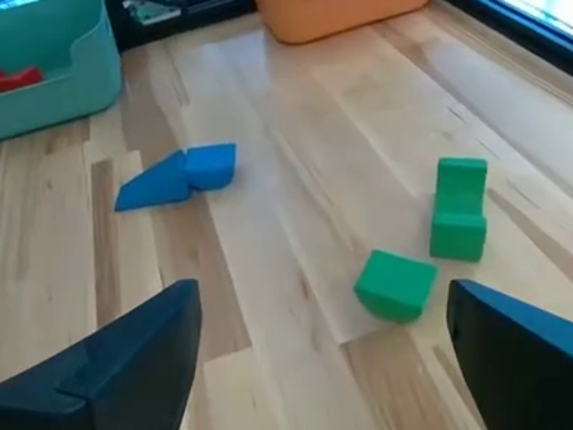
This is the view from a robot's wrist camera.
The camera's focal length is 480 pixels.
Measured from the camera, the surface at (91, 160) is 42.4 cm away.
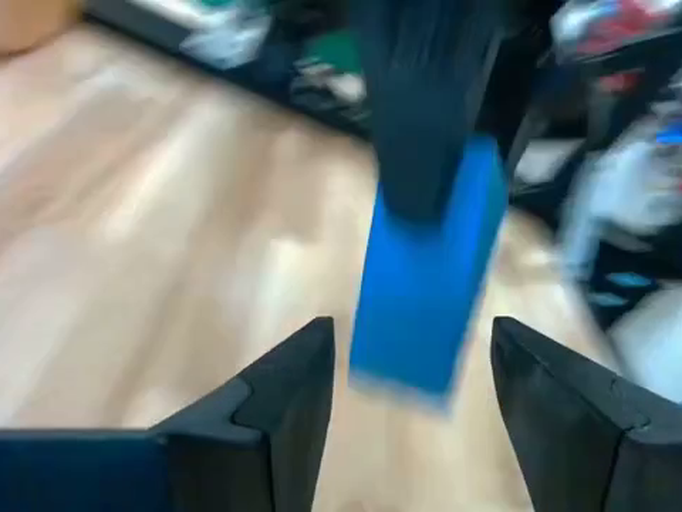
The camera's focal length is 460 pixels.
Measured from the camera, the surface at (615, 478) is 5.9 cm away.
